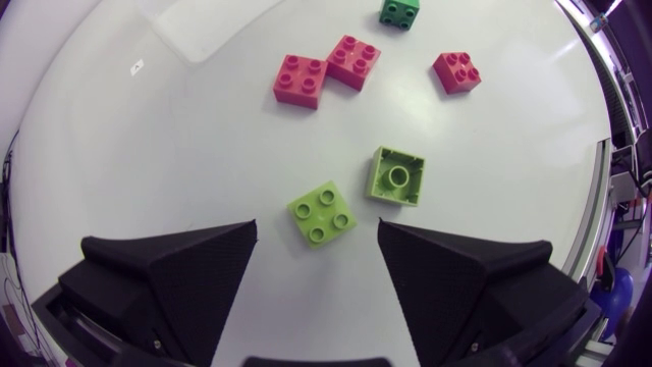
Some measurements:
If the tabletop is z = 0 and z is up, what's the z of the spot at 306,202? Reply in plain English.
It's 2.1 centimetres up.
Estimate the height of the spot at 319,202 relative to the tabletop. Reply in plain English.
It's 1.9 centimetres up.
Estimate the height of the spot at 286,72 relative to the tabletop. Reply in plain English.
It's 2.2 centimetres up.
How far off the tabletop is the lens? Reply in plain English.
It's 15.5 centimetres up.
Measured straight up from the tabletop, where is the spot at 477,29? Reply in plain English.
It's 0.0 centimetres up.
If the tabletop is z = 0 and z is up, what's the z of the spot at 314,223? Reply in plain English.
Its height is 1.9 centimetres.
